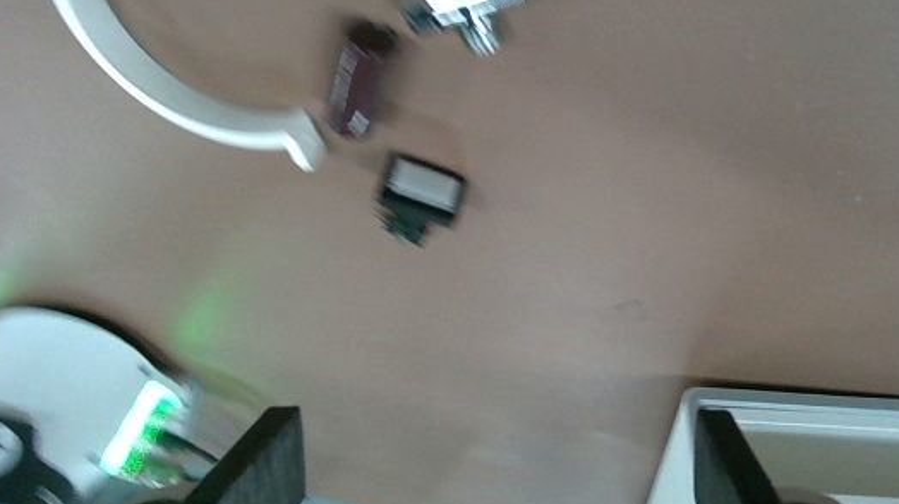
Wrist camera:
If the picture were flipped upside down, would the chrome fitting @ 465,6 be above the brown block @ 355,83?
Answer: No
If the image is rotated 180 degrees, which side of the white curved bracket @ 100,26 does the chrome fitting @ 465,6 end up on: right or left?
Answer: Left
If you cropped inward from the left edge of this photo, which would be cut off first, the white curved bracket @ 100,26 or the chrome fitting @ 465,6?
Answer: The white curved bracket
